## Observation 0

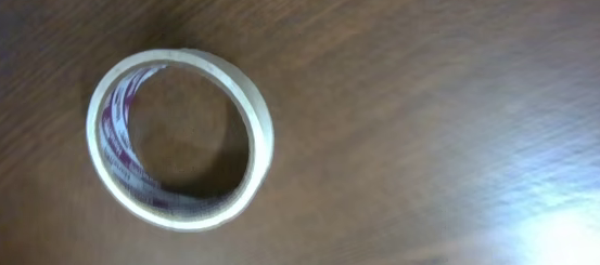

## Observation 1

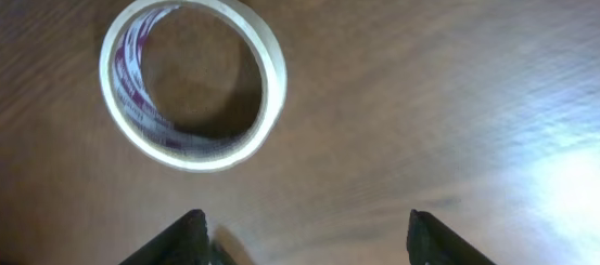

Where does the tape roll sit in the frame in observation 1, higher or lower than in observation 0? higher
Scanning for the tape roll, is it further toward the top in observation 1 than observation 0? yes
